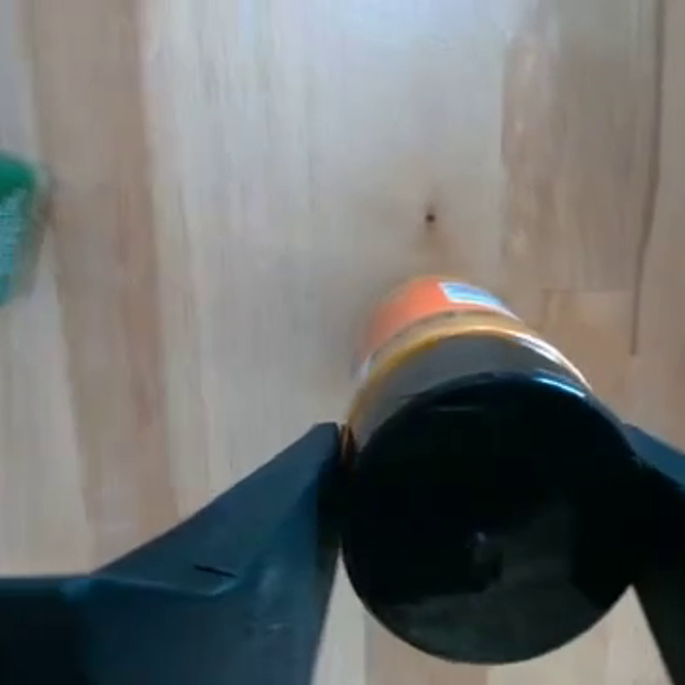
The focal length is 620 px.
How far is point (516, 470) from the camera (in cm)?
8.5
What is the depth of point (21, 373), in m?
0.18
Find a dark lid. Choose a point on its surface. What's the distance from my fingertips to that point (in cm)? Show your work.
Where the fingertips would meet: pixel (480, 450), depth ≈ 10.9 cm
Dark lid: pixel (488, 539), depth ≈ 8.7 cm
Ahead = object depth - fingertip depth = 8.7 - 10.9 = -2.2 cm
Right of the fingertips ≈ -0.1 cm
Down from the fingertips ≈ 0.9 cm
Straight-line distance = √(ahead² + right² + down²) = √((-2.2)² + (-0.1)² + 0.9²) = 2.4 cm
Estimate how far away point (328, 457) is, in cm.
9.0
